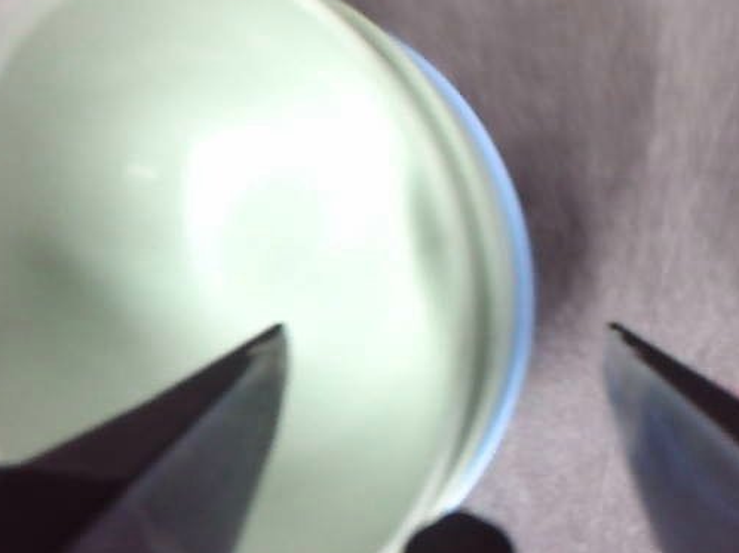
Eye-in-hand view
Ignoring sideways offset, the green bowl at (199, 243) is ahead of the fingertips along the tool axis by 8.0 centimeters.
Compared with the jaws, the green bowl at (199, 243) is off to the left.
